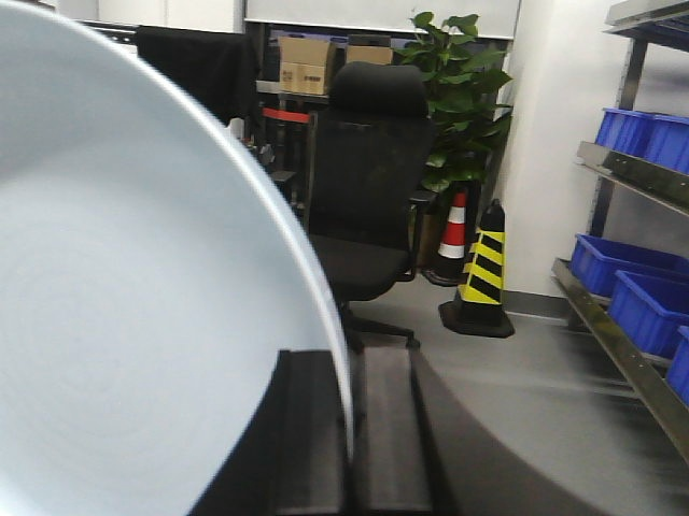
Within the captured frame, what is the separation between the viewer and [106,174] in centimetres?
13.5

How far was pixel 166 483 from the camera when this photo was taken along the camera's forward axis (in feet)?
0.450

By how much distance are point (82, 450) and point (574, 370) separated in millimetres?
2393

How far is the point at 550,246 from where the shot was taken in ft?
8.540

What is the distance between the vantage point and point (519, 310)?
8.909 ft

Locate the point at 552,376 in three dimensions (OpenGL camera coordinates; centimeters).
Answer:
(84.0, -56.3, -217.0)

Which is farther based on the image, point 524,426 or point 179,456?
point 524,426

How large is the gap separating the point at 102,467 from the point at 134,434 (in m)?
0.013

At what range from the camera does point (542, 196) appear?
253.8cm

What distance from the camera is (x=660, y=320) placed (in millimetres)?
1587

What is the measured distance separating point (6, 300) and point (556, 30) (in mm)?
2652

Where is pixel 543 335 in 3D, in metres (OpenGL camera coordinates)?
(0.932, -0.461, -2.524)

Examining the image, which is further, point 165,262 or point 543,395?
point 543,395

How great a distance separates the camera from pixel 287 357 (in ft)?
0.339

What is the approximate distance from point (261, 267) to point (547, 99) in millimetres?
2593

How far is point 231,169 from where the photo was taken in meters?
0.116

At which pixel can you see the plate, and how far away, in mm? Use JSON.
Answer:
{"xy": [129, 302], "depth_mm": 139}

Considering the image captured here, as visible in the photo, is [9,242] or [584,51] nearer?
[9,242]
